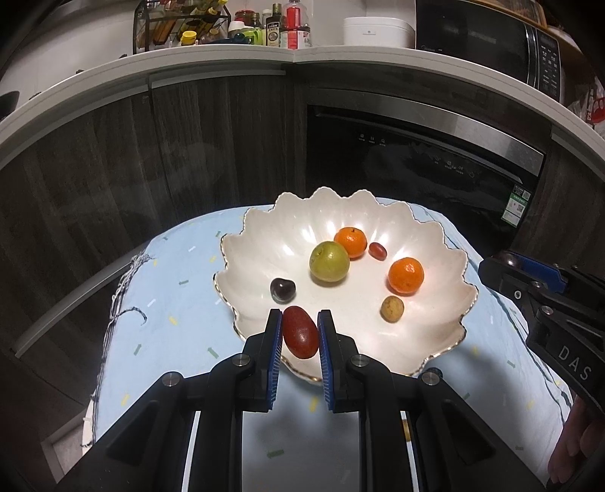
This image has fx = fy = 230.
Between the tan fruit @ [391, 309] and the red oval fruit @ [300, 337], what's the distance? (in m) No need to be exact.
0.16 m.

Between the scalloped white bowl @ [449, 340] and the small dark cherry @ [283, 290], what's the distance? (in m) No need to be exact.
0.18 m.

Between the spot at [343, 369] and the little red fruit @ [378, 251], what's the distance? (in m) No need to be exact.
0.26 m.

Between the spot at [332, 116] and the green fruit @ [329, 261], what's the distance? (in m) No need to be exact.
0.45 m.

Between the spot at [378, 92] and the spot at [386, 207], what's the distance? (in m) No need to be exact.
0.31 m.

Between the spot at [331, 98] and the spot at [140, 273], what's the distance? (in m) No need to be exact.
0.56 m.

